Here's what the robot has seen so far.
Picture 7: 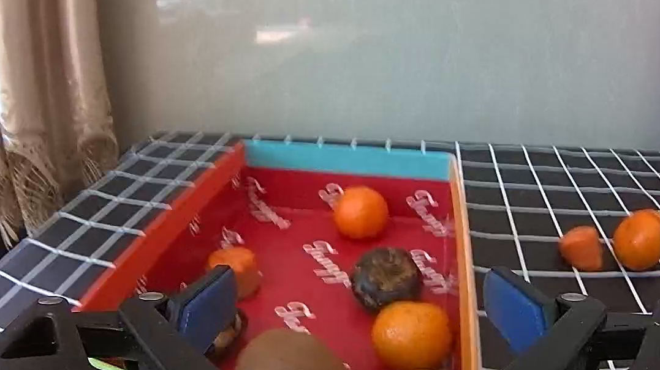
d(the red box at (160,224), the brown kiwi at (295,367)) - 11.7 centimeters
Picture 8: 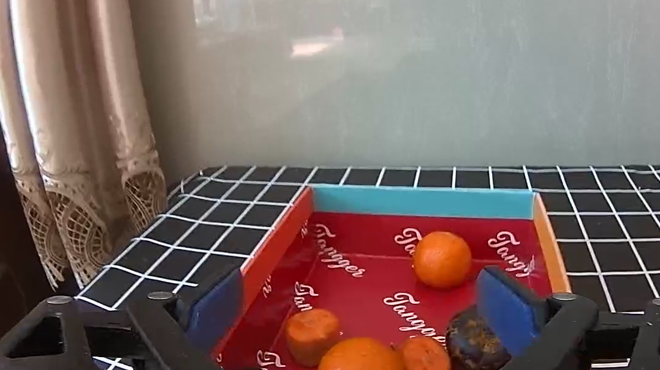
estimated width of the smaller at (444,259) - 3.9 centimeters
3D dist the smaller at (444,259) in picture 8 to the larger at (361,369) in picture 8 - 11.1 centimeters
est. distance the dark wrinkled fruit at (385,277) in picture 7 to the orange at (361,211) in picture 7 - 7.1 centimeters
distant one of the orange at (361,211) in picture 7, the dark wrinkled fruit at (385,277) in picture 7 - the orange
